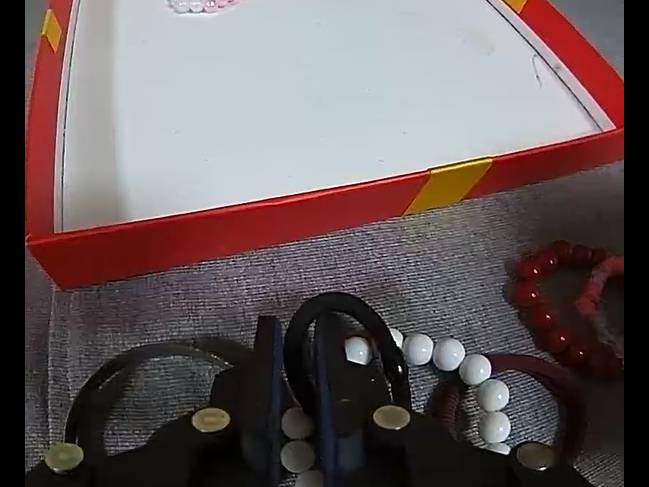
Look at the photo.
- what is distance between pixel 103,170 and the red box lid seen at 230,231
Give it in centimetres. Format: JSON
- {"result_cm": 6.6}
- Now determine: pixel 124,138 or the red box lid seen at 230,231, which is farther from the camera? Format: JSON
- {"result": "pixel 124,138"}
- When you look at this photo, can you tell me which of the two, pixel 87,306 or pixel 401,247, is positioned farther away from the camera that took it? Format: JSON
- {"result": "pixel 401,247"}
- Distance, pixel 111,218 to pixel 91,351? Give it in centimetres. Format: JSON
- {"result_cm": 4.8}
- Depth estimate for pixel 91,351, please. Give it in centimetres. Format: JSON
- {"result_cm": 13.2}
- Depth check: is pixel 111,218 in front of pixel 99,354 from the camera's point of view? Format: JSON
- {"result": false}
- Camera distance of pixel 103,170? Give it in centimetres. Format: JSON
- {"result_cm": 16.3}
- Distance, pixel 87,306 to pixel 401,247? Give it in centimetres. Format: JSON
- {"result_cm": 10.9}
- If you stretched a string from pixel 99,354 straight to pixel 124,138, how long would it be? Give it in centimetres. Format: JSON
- {"result_cm": 8.9}
